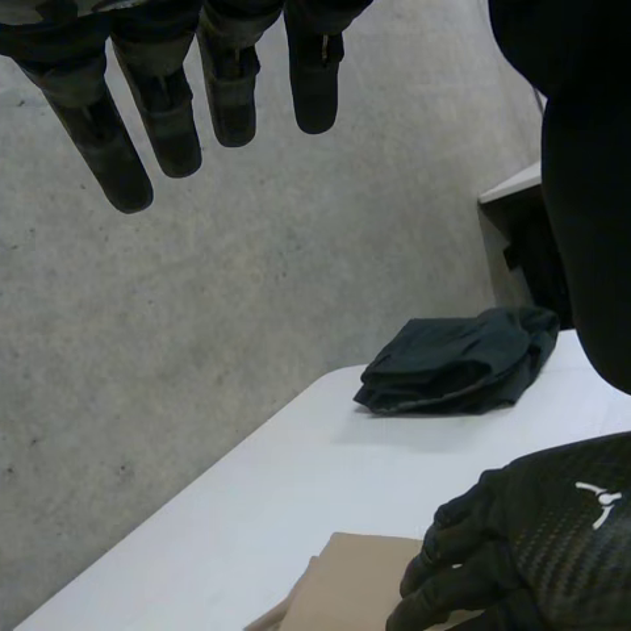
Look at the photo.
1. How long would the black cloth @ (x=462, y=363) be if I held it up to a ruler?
23.3 cm.
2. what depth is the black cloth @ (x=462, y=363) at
59.6 cm.
